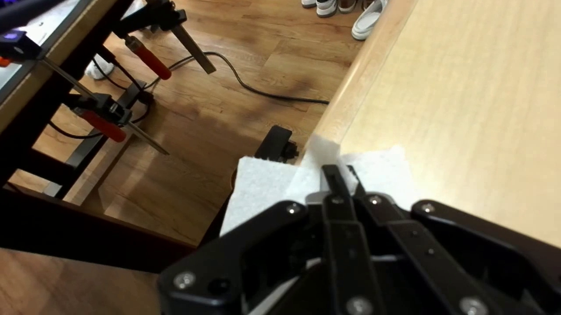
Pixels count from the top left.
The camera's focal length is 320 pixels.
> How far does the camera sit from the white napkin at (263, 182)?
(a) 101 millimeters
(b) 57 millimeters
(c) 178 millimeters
c
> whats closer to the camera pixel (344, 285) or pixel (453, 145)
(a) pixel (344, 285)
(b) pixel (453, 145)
a
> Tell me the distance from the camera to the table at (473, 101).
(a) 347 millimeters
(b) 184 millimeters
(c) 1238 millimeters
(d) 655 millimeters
b
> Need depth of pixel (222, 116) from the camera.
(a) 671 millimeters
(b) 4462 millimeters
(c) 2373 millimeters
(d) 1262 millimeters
d
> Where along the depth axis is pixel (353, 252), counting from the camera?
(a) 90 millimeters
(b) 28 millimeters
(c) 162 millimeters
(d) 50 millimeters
a
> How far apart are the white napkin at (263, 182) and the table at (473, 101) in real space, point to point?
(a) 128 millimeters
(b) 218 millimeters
a
